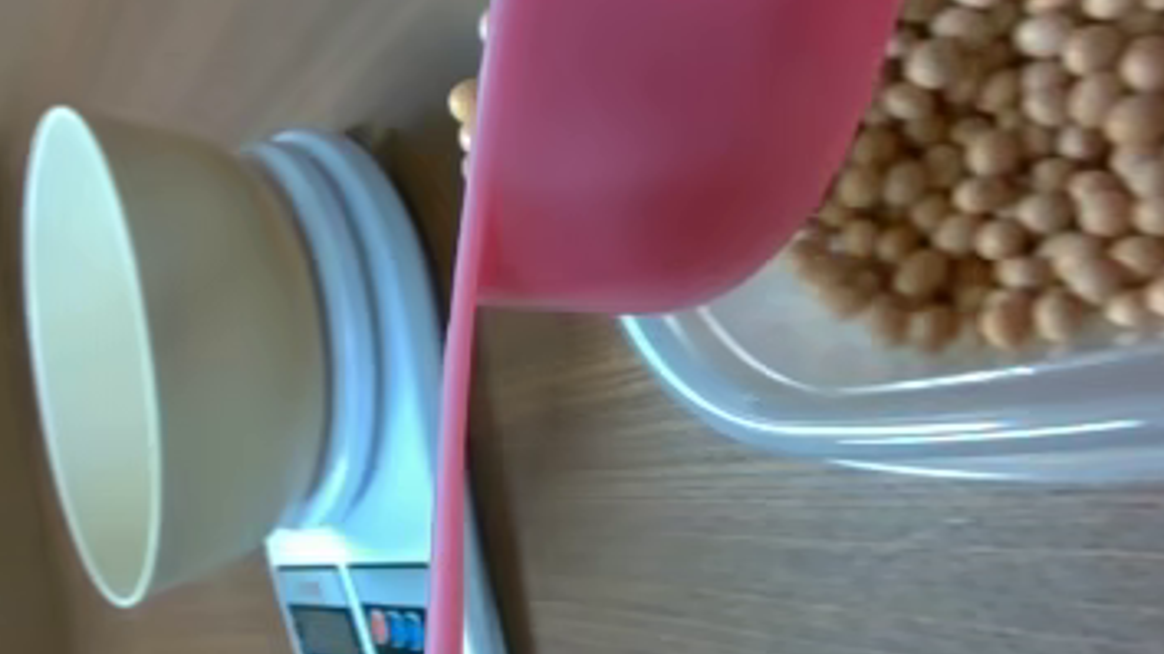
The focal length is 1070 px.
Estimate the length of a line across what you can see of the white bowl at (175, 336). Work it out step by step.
True size ≈ 13.7 cm
Edges: (150, 130), (206, 574)
Size in pixels = √((206 − 150)² + (574 − 130)²) = 448 px
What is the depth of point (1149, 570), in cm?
17.3
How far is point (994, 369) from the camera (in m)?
0.128
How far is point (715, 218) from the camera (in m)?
0.113
